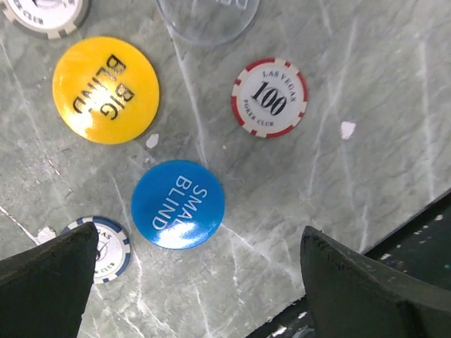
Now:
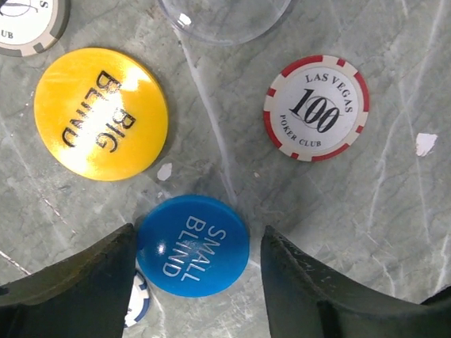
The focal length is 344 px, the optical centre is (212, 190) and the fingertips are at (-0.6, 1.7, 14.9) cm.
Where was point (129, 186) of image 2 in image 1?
[122, 151]
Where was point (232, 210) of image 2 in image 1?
[211, 173]
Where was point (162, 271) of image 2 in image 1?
[151, 224]
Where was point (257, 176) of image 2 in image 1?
[224, 148]
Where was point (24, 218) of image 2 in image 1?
[27, 176]
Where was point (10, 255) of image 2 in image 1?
[9, 210]
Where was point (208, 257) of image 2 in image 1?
[191, 213]
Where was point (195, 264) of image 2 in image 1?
[179, 219]
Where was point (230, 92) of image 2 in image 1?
[207, 80]
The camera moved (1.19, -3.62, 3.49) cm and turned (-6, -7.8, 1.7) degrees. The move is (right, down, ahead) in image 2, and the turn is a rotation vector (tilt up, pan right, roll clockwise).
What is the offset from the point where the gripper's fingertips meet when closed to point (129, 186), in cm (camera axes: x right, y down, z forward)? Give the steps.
In image 1: (122, 151)
Lens distortion: small
Corrected for the turn = (122, 151) rotated by (6, 7.8, -1.7) degrees = (168, 117)
Parallax in y = 117 - 186 = -69 px
Pixels from centre = 117 - 190 = -73 px
Depth = (focal length · move down - pixels from centre · move ahead) / parallax = (344 · (-3.62) - (-73) · 3.49) / (-69) = (-1245.28 - (-254.77)) / (-69) = -990.51 / (-69) = 14.4 cm
Right of the camera = (x - centre x) · depth / focal length = (129 - 212) · 14.4 / 344 = -3.5 cm
Down from the camera = (y - centre y) · depth / focal length = (186 - 190) · 14.4 / 344 = -0.2 cm
From the fingertips = (right, down, depth) - fingertips = (-3.5, -0.2, 14.4) - (-0.6, 1.7, 14.9) = (-2.9, -1.9, -0.5) cm
Would closing now pinch that exact spot? maybe
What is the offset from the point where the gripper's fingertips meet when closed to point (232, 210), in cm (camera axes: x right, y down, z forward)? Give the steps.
In image 1: (211, 173)
Lens distortion: small
Corrected for the turn = (211, 173) rotated by (6, 7.8, -1.7) degrees = (257, 136)
Parallax in y = 136 - 210 = -74 px
Pixels from centre = 136 - 190 = -54 px
Depth = (focal length · move down - pixels from centre · move ahead) / parallax = (344 · (-3.62) - (-54) · 3.49) / (-74) = (-1245.28 - (-188.46)) / (-74) = -1056.82 / (-74) = 14.3 cm
Right of the camera = (x - centre x) · depth / focal length = (232 - 212) · 14.3 / 344 = 0.8 cm
Down from the camera = (y - centre y) · depth / focal length = (210 - 190) · 14.3 / 344 = 0.8 cm
From the fingertips = (right, down, depth) - fingertips = (0.8, 0.8, 14.3) - (-0.6, 1.7, 14.9) = (1.4, -0.9, -0.6) cm
Would closing now pinch that exact spot? maybe
